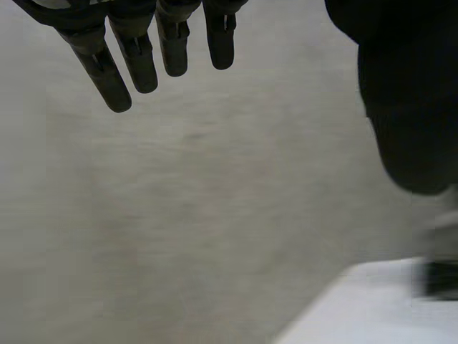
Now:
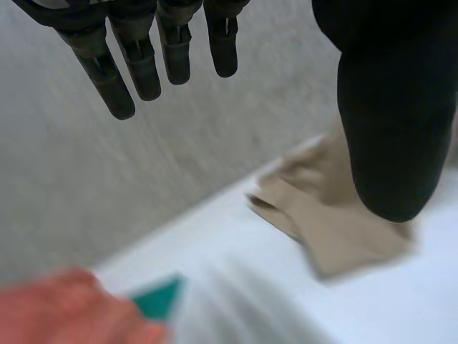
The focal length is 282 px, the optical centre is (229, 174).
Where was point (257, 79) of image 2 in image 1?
[239, 261]
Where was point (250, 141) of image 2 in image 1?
[236, 330]
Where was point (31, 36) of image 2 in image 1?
[15, 250]
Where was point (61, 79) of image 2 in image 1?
[37, 292]
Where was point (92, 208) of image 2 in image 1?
out of view
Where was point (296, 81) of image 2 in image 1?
[274, 257]
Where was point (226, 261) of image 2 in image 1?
out of view
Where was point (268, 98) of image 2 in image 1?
[249, 279]
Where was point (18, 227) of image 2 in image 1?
out of view
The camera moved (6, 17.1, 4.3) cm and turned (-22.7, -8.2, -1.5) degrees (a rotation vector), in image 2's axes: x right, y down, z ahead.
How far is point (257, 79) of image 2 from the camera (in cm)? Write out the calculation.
Same point in image 1: (239, 261)
Lens distortion: small
Without the rotation = (239, 261) rotated by (22.7, 8.2, 1.5) degrees = (278, 148)
Shift in y = 148 − 79 = 69 px
Pixels from centre = 148 − 174 = -26 px
Depth = (focal length × move down − pixels from centre × move ahead) / shift = (282 × 17.1 − (-26) × 4.3) / 69 = (4822.2 − (-111.8)) / 69 = 4934 / 69 = 71.5 cm
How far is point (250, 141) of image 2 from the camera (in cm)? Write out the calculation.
Same point in image 1: (236, 330)
Lens distortion: small
Without the rotation = (236, 330) rotated by (22.7, 8.2, 1.5) degrees = (272, 206)
Shift in y = 206 − 141 = 65 px
Pixels from centre = 206 − 174 = 32 px
Depth = (focal length × move down − pixels from centre × move ahead) / shift = (282 × 17.1 − 32 × 4.3) / 65 = (4822.2 − 137.6) / 65 = 4684.6 / 65 = 72.1 cm
